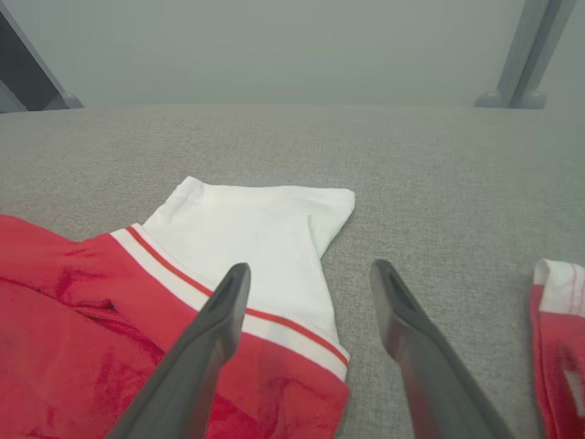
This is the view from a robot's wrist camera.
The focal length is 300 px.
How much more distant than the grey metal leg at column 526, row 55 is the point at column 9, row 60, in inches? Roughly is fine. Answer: 32
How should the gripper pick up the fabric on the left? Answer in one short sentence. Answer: Pinch a raised fold or edge of the cloth and lift it gently.
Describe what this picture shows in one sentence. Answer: Two dark gripper fingers reach over a flat grey surface where red and white pieces of fabric are lying, with a pale panel behind.
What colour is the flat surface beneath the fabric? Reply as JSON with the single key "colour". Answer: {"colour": "grey"}
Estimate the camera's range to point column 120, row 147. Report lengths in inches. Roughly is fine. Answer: 12
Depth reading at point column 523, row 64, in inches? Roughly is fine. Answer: 19
